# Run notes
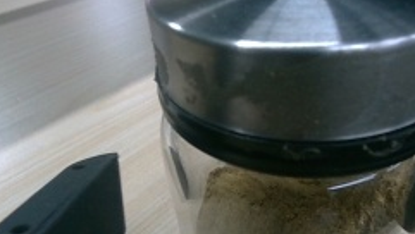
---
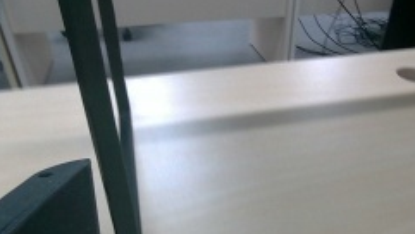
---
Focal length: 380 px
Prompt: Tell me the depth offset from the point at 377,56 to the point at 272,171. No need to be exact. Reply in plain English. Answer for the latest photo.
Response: Estimated -0.25 metres.

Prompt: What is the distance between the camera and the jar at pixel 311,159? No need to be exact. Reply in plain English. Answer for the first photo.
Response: Looks like 0.07 metres.

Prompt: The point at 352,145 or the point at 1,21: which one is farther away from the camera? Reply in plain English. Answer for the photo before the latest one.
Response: The point at 1,21, by depth.

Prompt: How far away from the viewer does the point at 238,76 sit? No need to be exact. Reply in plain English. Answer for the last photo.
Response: 0.54 metres, roughly.

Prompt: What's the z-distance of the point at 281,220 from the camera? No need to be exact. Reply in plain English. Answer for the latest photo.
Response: Its depth is about 0.30 metres.

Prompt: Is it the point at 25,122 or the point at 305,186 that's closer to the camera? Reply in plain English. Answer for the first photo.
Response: That's the point at 305,186.

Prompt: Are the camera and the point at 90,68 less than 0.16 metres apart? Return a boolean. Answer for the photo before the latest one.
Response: False

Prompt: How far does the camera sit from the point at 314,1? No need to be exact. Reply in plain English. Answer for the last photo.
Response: 1.70 metres, roughly.

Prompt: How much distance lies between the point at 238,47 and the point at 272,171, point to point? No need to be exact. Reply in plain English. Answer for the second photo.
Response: roughly 1.96 metres

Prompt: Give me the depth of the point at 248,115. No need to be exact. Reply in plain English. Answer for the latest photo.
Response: I'd estimate 0.45 metres.

